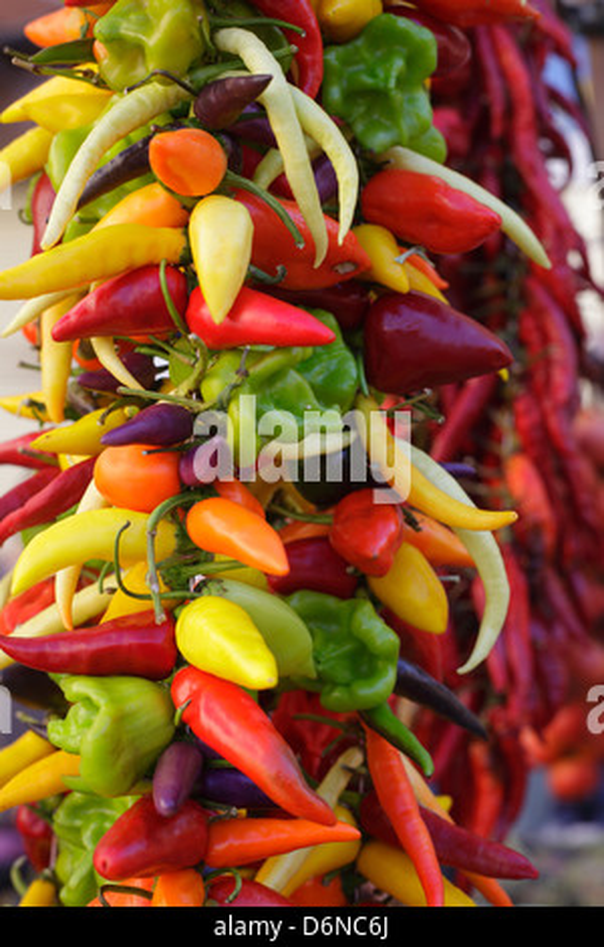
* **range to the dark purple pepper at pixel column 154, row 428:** 75.8 cm
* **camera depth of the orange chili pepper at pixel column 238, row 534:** 74.5 cm
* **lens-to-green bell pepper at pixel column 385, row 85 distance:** 81.8 cm
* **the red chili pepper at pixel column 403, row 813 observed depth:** 81.5 cm
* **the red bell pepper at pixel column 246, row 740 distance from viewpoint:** 72.5 cm
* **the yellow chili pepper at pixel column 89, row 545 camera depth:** 78.3 cm
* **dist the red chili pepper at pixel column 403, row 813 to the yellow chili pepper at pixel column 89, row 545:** 21.4 cm
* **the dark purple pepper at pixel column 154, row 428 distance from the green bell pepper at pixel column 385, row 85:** 22.2 cm
